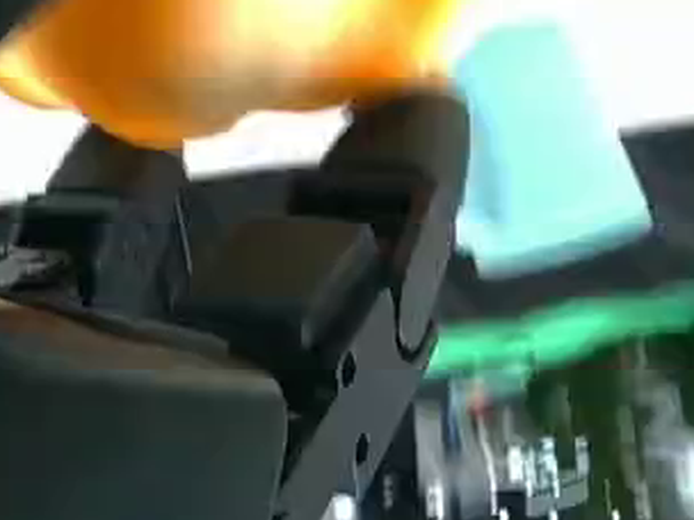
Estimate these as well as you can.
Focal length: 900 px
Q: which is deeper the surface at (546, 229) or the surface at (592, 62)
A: the surface at (592, 62)
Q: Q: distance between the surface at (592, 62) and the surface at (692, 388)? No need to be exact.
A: 3862 millimetres
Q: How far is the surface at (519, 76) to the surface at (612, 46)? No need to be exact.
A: 100 millimetres
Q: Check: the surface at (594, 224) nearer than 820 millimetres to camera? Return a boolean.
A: true
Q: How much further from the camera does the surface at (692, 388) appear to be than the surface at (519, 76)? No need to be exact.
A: 3647 millimetres
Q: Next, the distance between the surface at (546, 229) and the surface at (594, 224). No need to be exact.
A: 22 millimetres
